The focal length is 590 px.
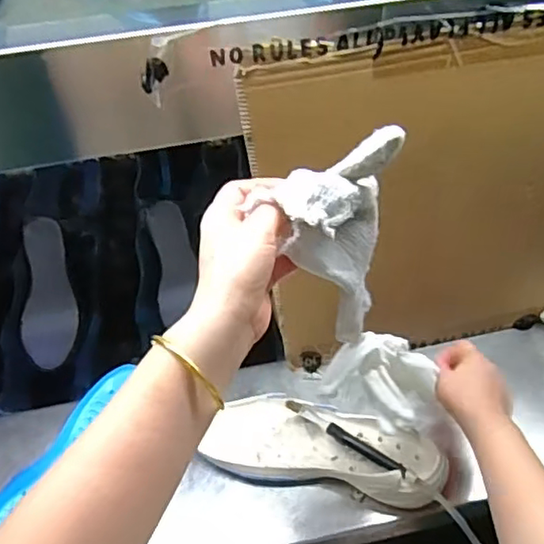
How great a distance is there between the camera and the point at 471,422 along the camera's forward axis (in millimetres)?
504

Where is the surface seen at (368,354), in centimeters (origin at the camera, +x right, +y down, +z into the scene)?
(8.5, 7.3, 50.1)

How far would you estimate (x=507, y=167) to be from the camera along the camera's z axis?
57.6 centimetres

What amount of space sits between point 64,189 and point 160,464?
1.023 m

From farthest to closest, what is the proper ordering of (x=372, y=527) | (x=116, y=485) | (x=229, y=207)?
(x=372, y=527)
(x=229, y=207)
(x=116, y=485)

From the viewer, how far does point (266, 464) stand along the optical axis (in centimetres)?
63.0

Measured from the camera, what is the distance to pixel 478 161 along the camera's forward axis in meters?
0.573

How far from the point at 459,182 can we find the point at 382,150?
0.769ft

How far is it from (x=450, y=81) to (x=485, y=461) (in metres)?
0.322

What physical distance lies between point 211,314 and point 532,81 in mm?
373

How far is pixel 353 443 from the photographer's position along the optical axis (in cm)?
62.4

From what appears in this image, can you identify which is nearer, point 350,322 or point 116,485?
point 116,485

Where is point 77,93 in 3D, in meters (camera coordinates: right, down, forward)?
(-0.259, -0.237, 0.851)

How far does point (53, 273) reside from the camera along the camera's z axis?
90.6 cm

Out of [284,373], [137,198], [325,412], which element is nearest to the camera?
[325,412]

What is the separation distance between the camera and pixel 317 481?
0.626 metres

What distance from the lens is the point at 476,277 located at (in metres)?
0.684

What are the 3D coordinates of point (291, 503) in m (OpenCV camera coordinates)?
(0.022, 0.253, 0.621)

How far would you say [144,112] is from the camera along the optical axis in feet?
2.890

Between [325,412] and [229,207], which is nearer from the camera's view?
[229,207]

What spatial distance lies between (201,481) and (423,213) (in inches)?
15.04

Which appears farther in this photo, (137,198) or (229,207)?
(137,198)

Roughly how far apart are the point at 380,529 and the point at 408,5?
0.501m
